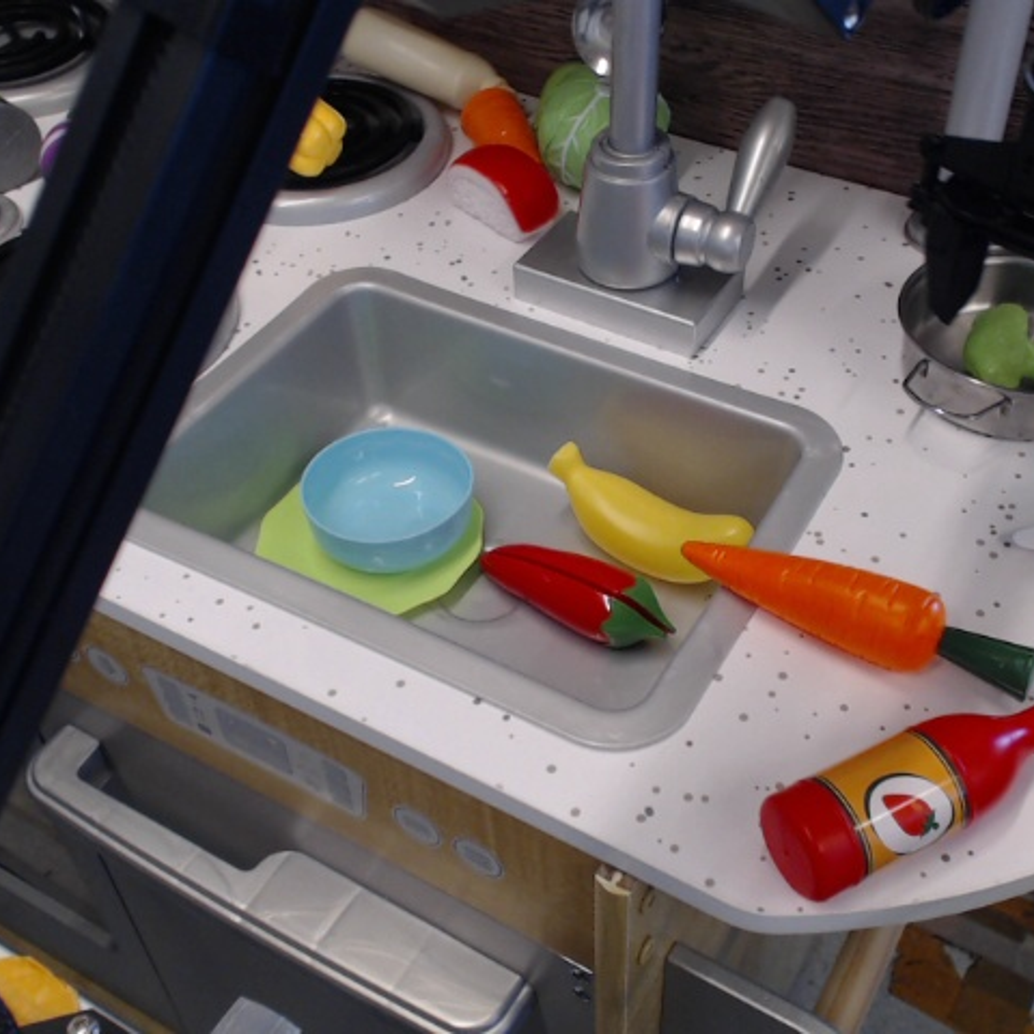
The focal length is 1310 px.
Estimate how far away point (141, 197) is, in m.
0.159
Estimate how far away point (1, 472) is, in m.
0.167
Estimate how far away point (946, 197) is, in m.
0.480
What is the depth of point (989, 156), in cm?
47.2
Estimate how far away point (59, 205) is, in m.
0.166
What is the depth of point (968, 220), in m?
0.477
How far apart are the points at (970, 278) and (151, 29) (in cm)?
41.0
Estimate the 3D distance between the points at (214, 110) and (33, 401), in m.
0.043
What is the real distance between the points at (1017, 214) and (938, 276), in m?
0.037
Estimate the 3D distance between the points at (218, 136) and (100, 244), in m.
0.020
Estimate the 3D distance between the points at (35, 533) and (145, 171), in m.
0.050
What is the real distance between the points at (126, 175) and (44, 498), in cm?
4.3
